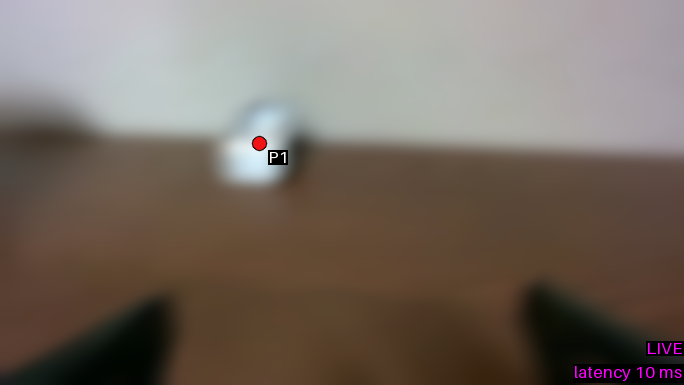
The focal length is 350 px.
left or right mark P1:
Left
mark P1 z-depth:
476mm
